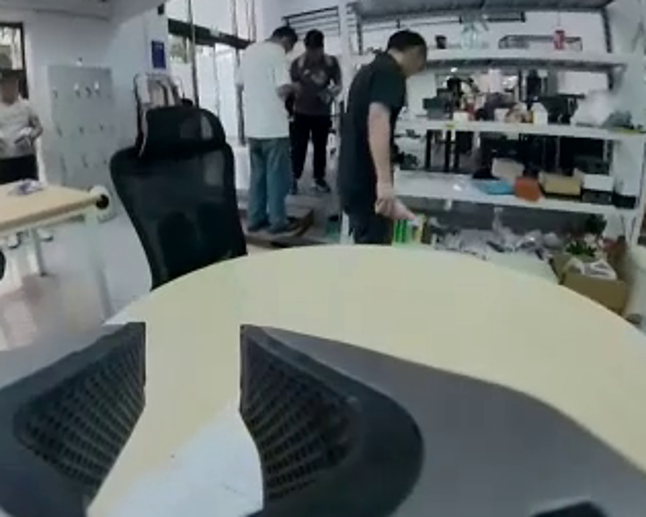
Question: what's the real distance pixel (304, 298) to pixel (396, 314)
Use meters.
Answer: 0.17 m

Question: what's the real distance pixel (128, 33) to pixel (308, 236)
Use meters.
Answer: 3.83 m

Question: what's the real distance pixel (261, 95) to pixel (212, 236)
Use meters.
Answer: 1.52 m

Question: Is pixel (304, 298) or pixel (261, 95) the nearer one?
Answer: Pixel (304, 298) is nearer the lens.

